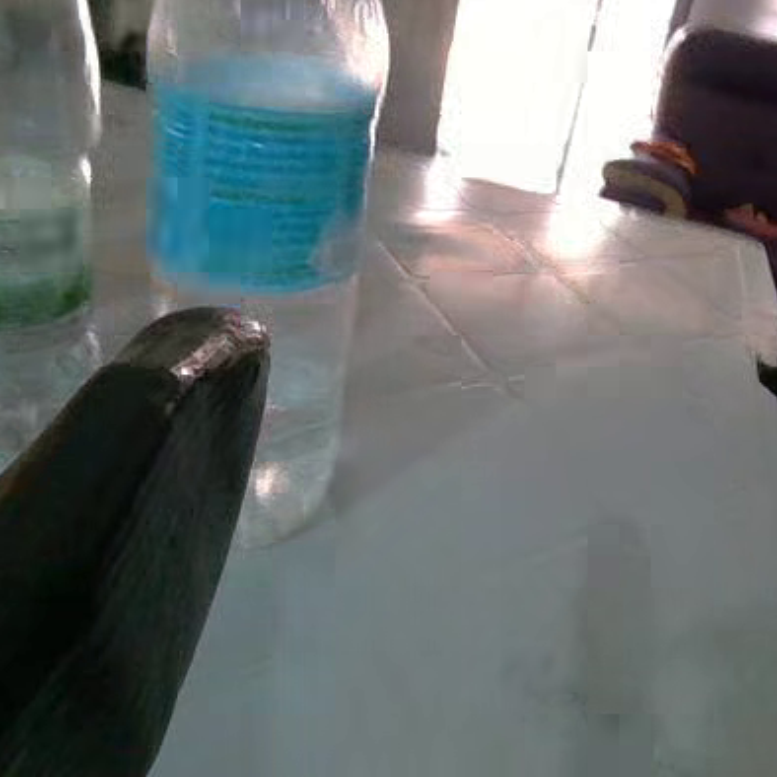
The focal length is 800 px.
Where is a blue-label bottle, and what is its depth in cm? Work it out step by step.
Position in the image: (267, 186)
Edges: (148, 188), (365, 188)
Size in pixels = 365 − 148 = 217 px
Actual size ≈ 5.3 cm
Depth = focal length × actual size / size in pixels = 800 × 5.3 / 217 = 19.5 cm
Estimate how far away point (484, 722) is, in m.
0.201
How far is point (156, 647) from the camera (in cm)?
6.9
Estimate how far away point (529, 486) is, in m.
0.301
